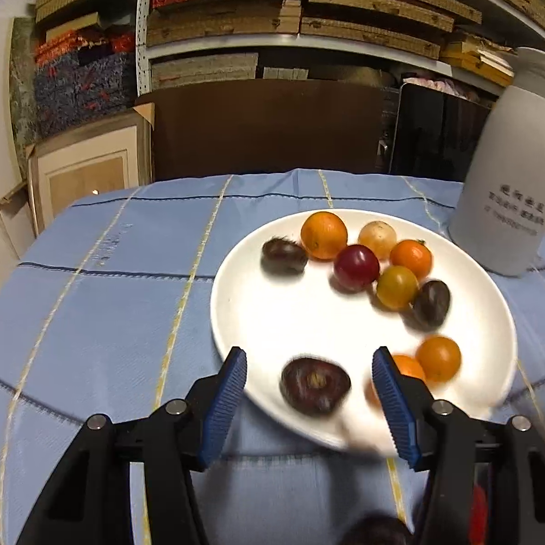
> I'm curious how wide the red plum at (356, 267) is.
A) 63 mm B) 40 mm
B
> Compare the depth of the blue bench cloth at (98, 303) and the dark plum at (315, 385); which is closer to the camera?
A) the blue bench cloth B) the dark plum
B
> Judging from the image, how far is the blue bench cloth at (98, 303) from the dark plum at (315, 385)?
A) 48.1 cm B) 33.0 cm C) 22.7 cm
C
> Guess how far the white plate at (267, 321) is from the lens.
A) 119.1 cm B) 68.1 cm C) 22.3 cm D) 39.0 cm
C
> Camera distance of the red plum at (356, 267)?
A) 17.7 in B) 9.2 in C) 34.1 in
B
